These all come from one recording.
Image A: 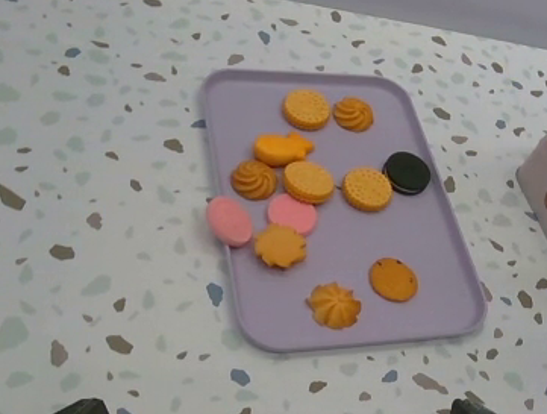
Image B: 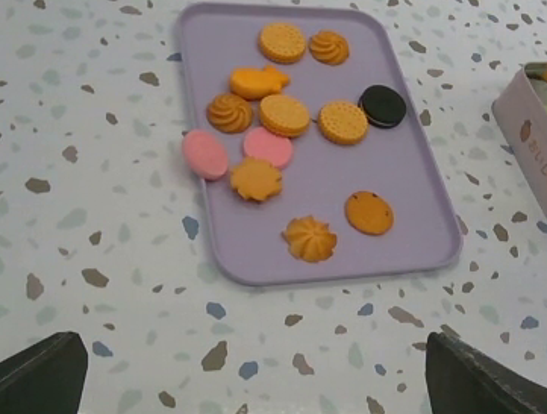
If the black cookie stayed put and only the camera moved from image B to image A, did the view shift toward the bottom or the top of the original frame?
The top
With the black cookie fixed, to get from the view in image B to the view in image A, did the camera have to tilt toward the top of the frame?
Yes
